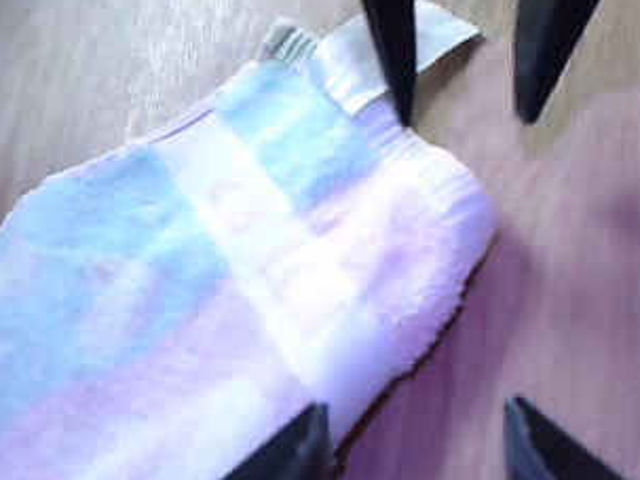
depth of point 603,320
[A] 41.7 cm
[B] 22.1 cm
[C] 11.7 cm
B
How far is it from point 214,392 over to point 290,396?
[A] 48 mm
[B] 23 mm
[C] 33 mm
B
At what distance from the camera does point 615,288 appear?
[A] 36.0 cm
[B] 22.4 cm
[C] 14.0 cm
B
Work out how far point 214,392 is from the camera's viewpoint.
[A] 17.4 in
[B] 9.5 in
B
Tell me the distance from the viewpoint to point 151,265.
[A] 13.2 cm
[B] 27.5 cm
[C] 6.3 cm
B
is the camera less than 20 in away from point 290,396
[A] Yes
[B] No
A
